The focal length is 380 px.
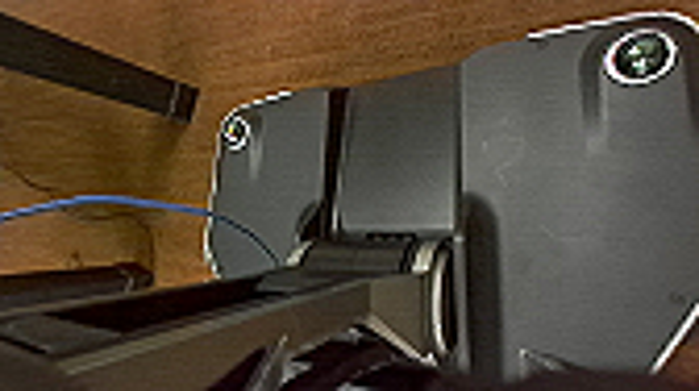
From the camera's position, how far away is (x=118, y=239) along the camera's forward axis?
1.154m

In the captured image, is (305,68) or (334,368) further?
(305,68)

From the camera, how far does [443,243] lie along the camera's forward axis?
0.380 meters

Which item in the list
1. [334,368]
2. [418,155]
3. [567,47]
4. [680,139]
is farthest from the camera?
[418,155]

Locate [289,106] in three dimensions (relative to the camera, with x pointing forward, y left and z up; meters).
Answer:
(0.594, 0.094, 0.141)

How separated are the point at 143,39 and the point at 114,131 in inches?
11.85

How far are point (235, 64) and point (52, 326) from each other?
3.083ft

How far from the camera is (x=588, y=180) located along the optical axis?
38.2cm

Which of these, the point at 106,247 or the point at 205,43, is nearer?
the point at 205,43

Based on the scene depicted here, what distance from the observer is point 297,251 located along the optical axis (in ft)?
1.441

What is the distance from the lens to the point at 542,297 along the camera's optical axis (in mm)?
377

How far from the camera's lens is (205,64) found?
1.041m

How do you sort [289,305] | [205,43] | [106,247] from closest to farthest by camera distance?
[289,305] < [205,43] < [106,247]

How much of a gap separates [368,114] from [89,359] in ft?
1.617

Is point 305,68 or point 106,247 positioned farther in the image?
point 106,247

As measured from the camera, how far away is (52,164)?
1.322m

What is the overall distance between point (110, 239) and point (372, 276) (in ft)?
3.693

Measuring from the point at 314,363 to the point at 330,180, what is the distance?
0.980ft

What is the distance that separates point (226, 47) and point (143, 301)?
931 mm

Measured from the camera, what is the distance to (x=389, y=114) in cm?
55.2

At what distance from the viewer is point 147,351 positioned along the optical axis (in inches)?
5.39

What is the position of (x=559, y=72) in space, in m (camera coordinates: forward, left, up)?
(0.410, -0.230, 0.134)

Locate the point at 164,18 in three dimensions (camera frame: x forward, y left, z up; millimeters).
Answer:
(1128, 555, 531)
